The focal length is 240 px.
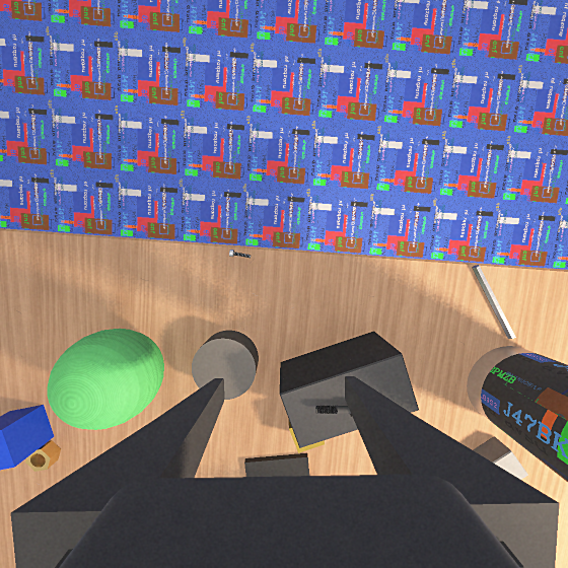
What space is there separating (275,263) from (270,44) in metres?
0.947

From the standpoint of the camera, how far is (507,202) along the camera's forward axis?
81.9 centimetres

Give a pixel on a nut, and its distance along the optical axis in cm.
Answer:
(41, 460), 20.9 cm

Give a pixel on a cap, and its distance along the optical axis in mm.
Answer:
(226, 362), 183 mm

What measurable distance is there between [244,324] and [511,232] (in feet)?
3.491

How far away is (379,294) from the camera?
0.199 m

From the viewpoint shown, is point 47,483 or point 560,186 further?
point 560,186

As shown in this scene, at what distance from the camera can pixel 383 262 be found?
196 millimetres

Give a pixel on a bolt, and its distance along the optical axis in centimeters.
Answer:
(237,254), 19.1 centimeters

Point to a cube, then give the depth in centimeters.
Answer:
[22,434], 19.0 centimeters

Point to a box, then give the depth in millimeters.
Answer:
(327, 384), 155 millimeters

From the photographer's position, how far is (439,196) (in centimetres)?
81.6

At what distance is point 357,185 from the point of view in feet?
2.664

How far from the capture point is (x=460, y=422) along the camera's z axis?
0.693ft

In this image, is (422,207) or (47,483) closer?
(47,483)

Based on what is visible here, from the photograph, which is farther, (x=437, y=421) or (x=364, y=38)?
(x=364, y=38)

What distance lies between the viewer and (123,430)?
0.211 m

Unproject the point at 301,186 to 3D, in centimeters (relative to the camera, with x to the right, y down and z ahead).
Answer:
(6.1, -33.6, 81.2)

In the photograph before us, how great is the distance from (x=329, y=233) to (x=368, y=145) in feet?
1.046

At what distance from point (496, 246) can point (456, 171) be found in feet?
0.982

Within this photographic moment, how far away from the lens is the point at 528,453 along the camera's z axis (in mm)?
215

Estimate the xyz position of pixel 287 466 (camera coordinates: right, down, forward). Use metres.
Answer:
(0.003, 0.162, 0.210)

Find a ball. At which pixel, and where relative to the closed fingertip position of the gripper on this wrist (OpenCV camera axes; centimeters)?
(105, 378), offset (-10.8, -0.6, -0.1)
